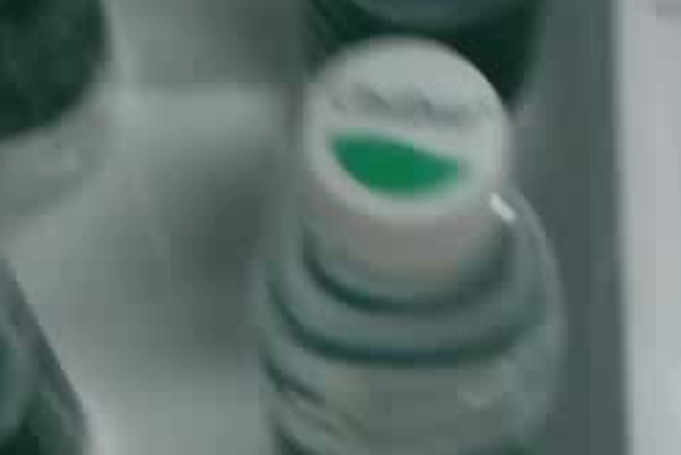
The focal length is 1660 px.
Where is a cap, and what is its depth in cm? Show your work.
Position in the image: (406, 153)
Opposite edges: (399, 279), (413, 39)
Size in the image = sqrt((413 - 399)^2 + (279 - 39)^2) = 240 px
Actual size ≈ 3.7 cm
Distance = focal length * actual size / size in the image = 1660 * 3.7 / 240 = 25.6 cm
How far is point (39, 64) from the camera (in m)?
0.403
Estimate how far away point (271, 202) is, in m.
0.460
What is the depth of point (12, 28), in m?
0.387
